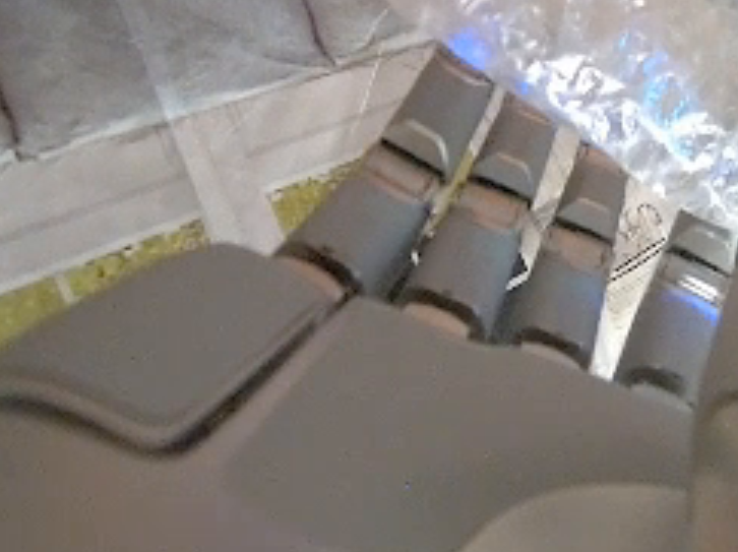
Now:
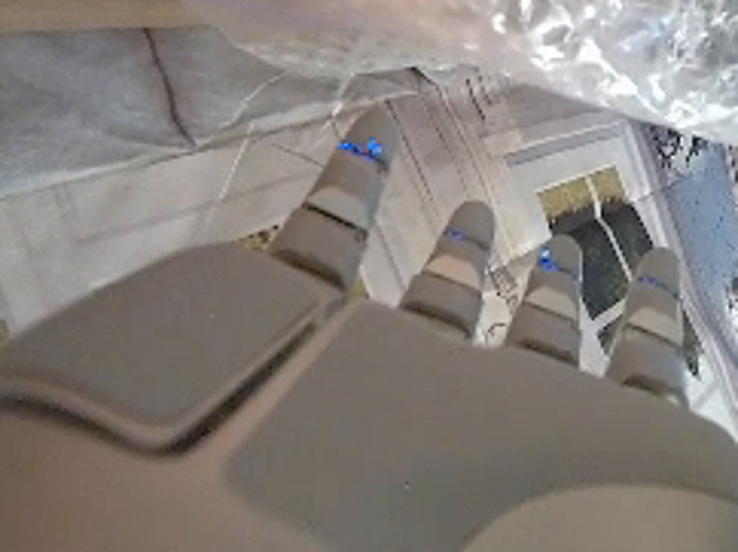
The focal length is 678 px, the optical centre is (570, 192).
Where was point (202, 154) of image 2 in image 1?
[343, 73]
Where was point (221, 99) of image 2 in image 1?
[353, 22]
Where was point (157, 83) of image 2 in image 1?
[300, 10]
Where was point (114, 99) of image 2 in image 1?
[266, 25]
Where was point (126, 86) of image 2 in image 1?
[275, 13]
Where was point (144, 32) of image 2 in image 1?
out of view
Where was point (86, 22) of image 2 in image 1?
out of view
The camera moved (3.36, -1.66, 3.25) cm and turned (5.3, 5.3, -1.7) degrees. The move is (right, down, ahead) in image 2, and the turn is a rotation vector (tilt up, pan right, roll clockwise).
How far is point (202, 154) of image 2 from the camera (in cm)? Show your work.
Same point in image 1: (343, 73)
Lens distortion: small, but non-square pixels can throw off triangulation
Depth: about 44.2 cm
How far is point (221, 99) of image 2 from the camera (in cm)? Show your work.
Same point in image 1: (353, 22)
Lens distortion: small, but non-square pixels can throw off triangulation
Depth: about 45.8 cm
